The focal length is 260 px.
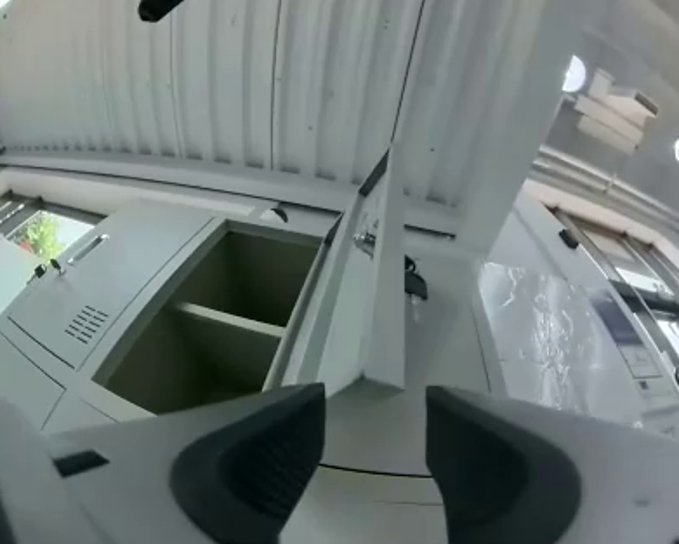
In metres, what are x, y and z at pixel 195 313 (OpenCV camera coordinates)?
(-0.266, 0.077, 0.461)

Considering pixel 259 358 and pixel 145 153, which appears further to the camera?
pixel 145 153

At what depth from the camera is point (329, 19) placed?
1.026m

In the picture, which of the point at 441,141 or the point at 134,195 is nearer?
the point at 441,141

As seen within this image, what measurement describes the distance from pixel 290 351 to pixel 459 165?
58.11 inches

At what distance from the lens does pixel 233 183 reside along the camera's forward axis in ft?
5.080

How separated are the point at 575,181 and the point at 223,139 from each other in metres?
4.620

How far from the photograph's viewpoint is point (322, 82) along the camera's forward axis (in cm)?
125.2

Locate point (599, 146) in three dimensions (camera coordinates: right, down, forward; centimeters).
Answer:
(381.0, -185.3, 253.3)

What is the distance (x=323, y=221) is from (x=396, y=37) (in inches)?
42.22

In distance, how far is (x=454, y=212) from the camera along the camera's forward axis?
148.4cm

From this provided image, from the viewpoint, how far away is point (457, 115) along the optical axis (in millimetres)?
1207

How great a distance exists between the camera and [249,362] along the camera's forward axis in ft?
1.681

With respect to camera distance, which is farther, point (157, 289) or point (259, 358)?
point (259, 358)

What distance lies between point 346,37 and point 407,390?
1.556 meters

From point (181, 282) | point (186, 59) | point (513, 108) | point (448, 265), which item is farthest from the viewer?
point (186, 59)

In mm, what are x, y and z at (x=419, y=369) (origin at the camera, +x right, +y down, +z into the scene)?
(114, 143, 359)

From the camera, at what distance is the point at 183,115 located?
150.1 cm

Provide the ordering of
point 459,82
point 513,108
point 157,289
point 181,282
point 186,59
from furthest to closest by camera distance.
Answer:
point 186,59 > point 459,82 > point 513,108 > point 181,282 > point 157,289

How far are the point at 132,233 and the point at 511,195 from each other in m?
1.548

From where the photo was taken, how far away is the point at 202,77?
131.8 cm

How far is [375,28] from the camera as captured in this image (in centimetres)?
101.6

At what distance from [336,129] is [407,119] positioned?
1.358 feet
